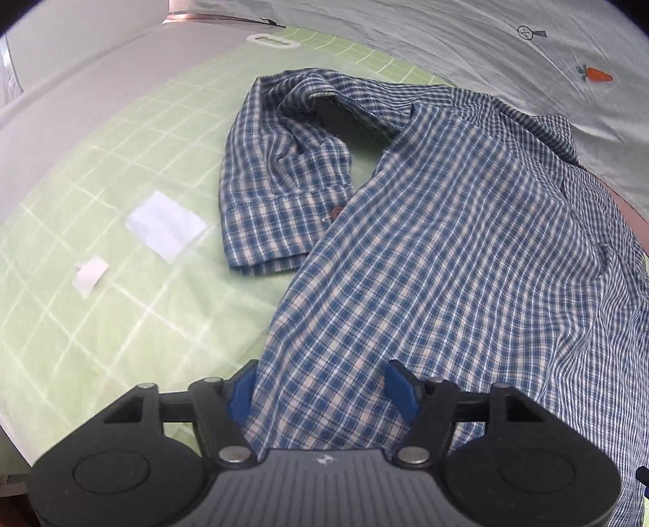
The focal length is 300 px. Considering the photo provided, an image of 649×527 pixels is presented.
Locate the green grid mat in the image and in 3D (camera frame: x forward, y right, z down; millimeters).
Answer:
(128, 290), at (169, -126, -3)

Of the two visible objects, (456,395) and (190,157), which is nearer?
(456,395)

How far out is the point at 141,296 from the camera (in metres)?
0.169

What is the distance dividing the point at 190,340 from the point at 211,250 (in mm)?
62

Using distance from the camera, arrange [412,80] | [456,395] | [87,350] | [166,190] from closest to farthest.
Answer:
[456,395] < [87,350] < [166,190] < [412,80]

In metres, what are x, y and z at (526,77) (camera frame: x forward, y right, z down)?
(0.333, 0.363, -0.386)

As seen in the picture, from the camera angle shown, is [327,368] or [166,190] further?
[166,190]

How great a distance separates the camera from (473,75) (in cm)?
38.4

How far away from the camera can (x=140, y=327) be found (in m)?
0.161

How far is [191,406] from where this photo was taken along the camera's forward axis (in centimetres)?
8.3

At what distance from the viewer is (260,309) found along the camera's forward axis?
18.1cm

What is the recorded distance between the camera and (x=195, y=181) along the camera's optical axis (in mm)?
213

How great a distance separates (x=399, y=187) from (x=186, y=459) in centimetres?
22.8

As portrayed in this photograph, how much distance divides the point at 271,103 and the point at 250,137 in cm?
5.3

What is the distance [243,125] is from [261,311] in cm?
15.6

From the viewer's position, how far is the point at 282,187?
0.208 meters

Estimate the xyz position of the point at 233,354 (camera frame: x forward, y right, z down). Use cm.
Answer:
(16.6, -5.1, 3.4)

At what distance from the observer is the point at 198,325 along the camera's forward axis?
16.9 cm
